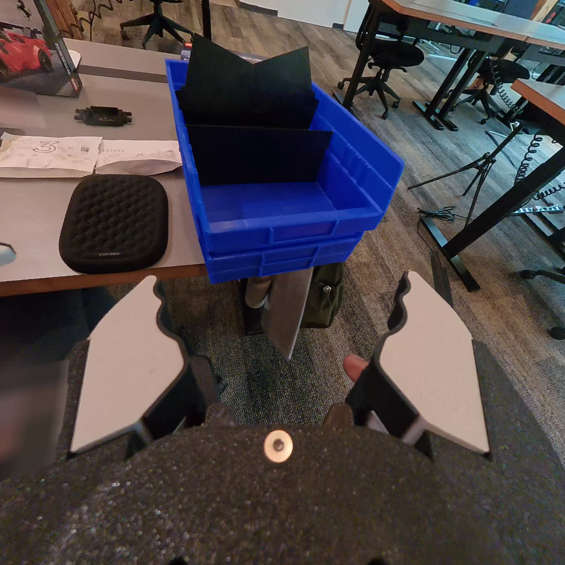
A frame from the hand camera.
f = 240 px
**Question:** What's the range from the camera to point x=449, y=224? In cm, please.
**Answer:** Roughly 168.9 centimeters from the viewpoint.

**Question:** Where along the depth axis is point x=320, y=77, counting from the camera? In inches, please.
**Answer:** 105.7 inches or so.

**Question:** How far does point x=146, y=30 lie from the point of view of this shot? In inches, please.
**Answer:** Somewhere near 94.1 inches.

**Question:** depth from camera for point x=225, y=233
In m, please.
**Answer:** Looks like 0.219 meters.

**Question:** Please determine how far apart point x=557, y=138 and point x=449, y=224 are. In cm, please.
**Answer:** Approximately 75.2 centimeters.

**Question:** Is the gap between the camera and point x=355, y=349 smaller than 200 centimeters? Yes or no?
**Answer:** yes

